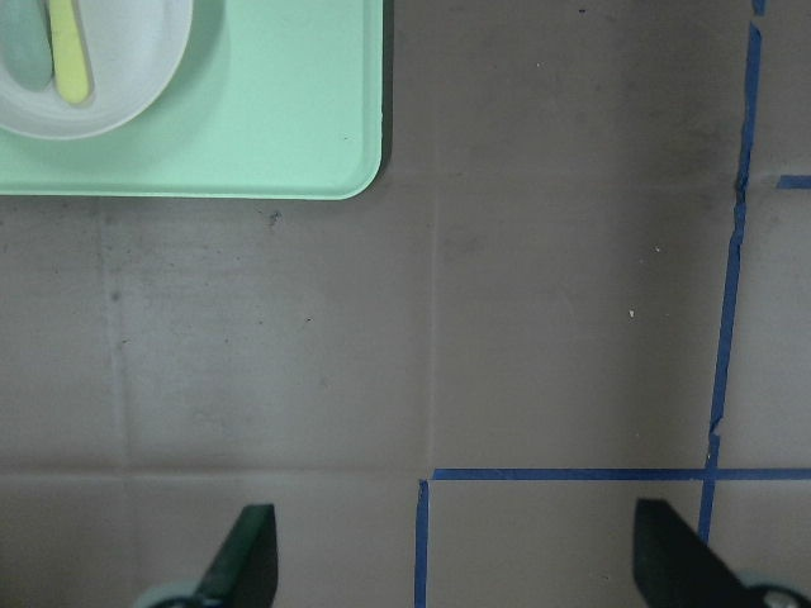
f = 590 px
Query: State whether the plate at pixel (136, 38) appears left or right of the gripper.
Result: left
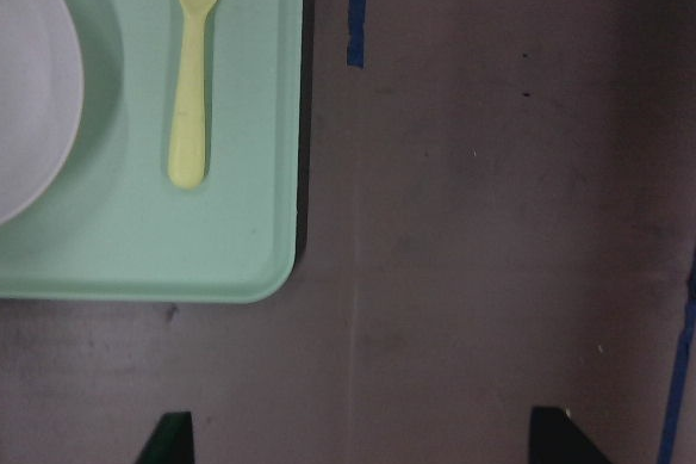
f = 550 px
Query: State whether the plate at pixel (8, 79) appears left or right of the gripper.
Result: left
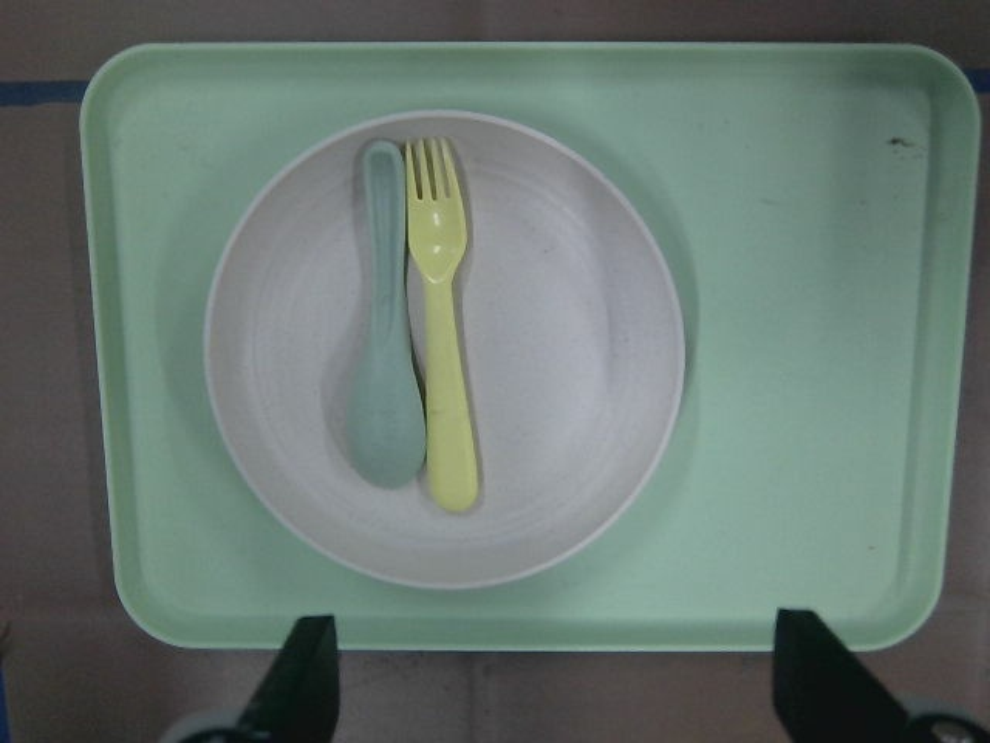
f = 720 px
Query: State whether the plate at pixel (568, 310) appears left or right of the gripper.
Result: right
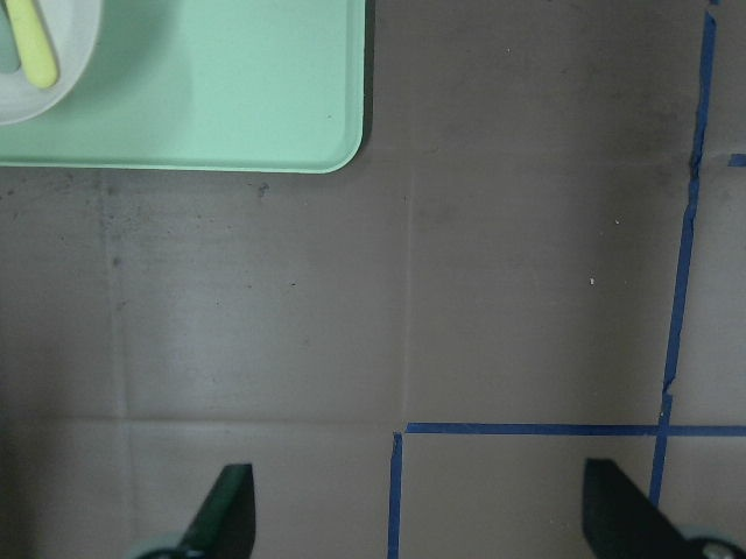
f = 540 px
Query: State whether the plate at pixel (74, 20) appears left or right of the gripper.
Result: left
